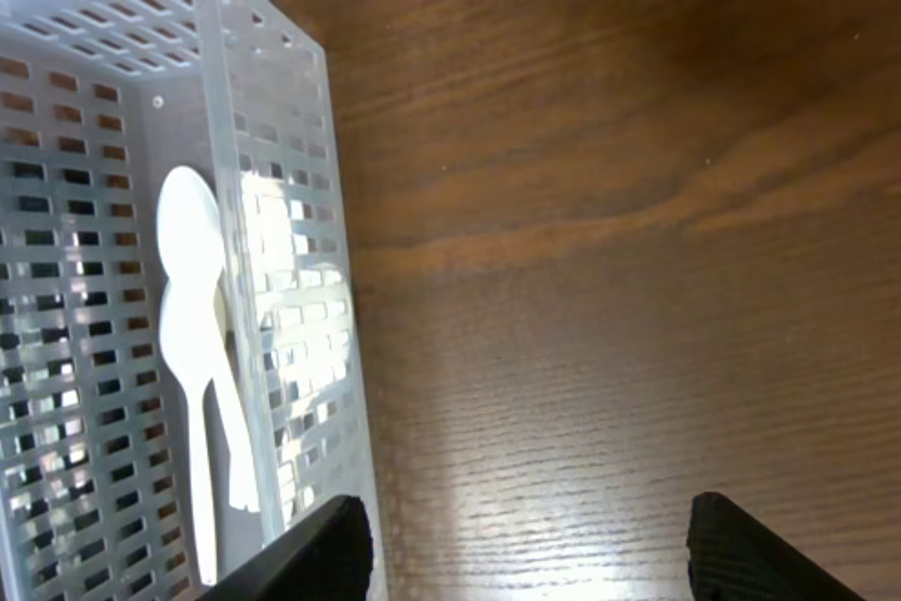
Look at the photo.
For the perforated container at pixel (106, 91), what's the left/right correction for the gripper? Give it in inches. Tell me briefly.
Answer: Something like 8.0 in left.
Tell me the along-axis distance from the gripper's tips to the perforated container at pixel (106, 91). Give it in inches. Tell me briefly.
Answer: Around 9.2 in to go.
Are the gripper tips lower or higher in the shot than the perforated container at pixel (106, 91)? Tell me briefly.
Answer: The gripper tips are lower in the shot.
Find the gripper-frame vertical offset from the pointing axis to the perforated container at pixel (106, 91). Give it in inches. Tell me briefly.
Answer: Just 2.2 in up.
